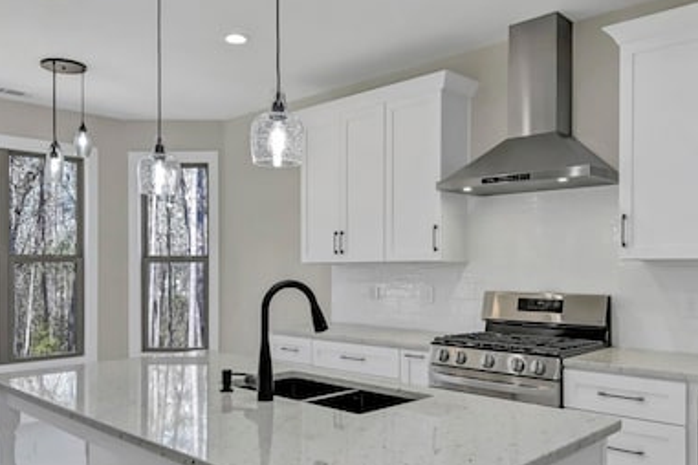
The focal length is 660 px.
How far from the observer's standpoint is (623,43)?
10.7 ft

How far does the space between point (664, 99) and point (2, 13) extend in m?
3.36

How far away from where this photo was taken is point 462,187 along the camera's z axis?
3811 mm

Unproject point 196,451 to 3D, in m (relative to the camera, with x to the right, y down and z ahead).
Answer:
(-0.36, 0.52, 1.51)

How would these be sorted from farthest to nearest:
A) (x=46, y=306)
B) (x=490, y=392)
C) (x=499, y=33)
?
(x=46, y=306) → (x=499, y=33) → (x=490, y=392)

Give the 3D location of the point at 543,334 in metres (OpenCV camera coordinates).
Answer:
(1.09, 0.58, 3.70)

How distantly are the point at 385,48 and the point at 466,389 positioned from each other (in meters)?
2.13

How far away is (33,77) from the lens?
471cm

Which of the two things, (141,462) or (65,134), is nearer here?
(141,462)

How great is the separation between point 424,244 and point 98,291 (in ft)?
10.5

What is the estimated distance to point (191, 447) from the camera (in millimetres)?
1538

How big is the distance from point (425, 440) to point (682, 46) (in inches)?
94.1

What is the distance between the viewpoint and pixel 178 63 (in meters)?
4.40

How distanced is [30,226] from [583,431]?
508 centimetres

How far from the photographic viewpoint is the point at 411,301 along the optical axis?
4.53m

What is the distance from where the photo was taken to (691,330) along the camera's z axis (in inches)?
129

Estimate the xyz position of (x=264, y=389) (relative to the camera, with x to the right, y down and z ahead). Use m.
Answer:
(-0.27, 0.50, 2.05)

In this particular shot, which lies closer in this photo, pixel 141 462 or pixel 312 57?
pixel 141 462

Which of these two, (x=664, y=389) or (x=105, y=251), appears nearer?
(x=664, y=389)

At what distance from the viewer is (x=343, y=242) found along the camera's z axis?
4.52 meters

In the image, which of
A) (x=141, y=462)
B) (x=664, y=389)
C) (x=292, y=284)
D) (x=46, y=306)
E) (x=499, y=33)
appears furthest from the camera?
(x=46, y=306)

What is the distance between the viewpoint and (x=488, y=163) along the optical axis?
146 inches

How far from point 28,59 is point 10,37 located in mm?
414
